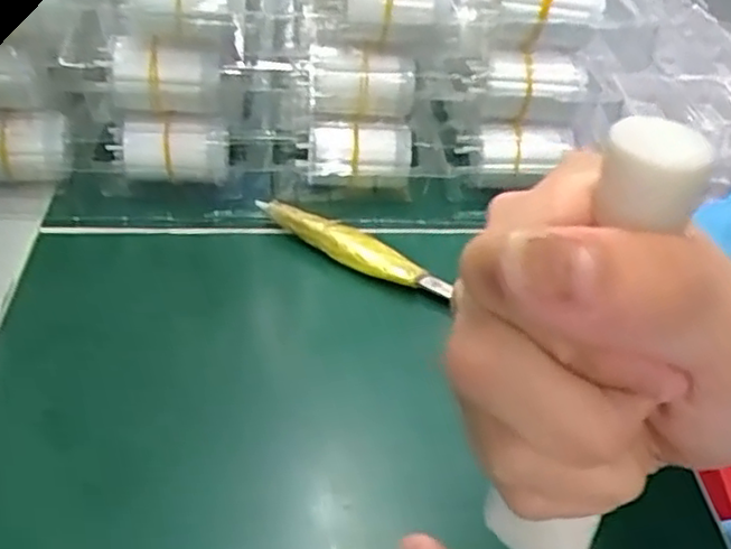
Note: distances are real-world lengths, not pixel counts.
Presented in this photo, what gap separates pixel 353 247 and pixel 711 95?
48.3cm

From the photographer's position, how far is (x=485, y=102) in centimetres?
41.1

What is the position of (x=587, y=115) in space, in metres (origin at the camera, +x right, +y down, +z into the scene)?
(0.121, -0.087, 0.412)

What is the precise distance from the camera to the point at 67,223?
399 mm

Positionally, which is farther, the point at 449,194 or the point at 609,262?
the point at 449,194

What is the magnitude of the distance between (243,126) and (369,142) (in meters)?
0.070

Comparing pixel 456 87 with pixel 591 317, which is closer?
pixel 591 317

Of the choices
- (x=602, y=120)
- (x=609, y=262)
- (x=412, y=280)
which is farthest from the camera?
(x=602, y=120)

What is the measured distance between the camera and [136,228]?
400 millimetres

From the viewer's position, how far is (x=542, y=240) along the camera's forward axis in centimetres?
13.2

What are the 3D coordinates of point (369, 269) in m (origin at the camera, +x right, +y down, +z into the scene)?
(0.002, -0.003, 0.378)

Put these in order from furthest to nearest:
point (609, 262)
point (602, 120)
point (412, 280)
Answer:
point (602, 120)
point (412, 280)
point (609, 262)

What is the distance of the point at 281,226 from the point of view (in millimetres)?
406

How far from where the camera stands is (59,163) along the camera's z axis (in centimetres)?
40.2

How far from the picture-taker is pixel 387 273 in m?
0.375

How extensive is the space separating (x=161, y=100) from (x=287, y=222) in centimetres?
9.2

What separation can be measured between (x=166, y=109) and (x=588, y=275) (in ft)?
1.051

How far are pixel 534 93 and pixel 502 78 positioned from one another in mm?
20

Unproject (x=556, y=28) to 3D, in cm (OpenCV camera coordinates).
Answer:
(10.1, -13.0, 39.7)

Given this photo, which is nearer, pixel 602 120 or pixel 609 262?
pixel 609 262

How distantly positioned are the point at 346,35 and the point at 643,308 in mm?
298

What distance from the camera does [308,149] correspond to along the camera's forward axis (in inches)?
16.57

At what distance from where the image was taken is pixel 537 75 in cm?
41.0
